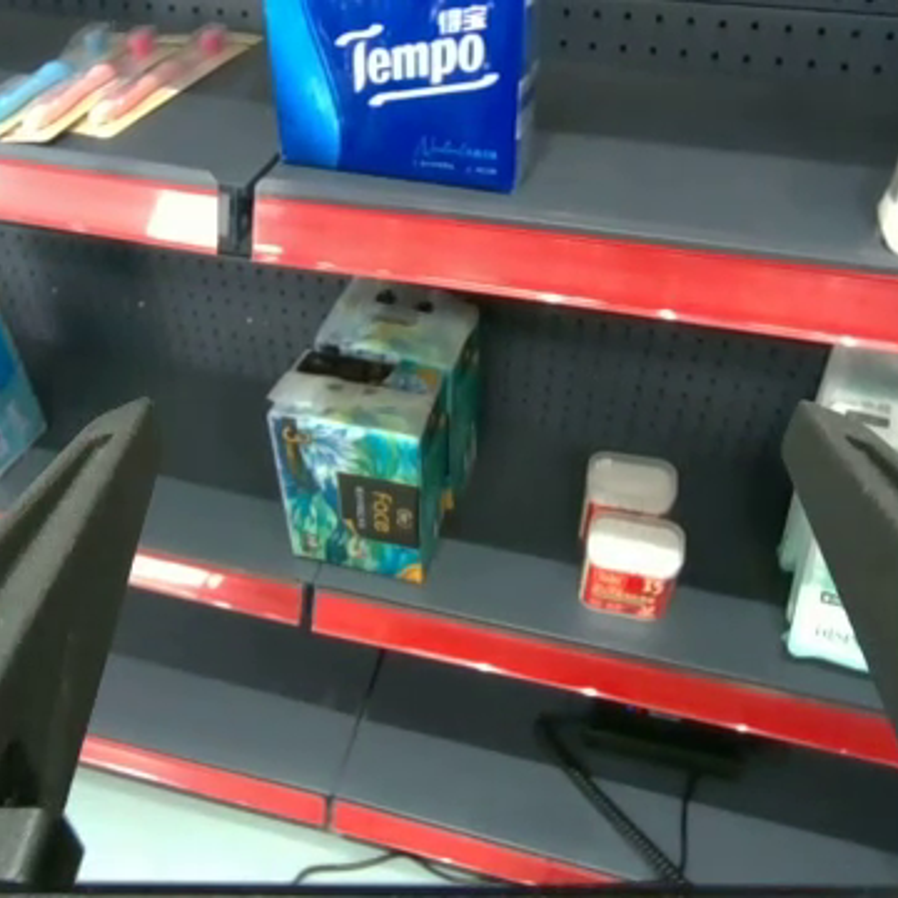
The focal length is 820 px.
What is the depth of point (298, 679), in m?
1.052
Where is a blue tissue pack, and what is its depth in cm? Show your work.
Position in the image: (402, 76)
Edges: (275, 96), (532, 96)
Size in the image = 532 - 275 = 257 px
True size ≈ 15.7 cm
Depth = focal length · true size / size in the image = 820 · 15.7 / 257 = 50.1 cm
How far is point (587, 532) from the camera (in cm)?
74.5
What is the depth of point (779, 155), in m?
0.541
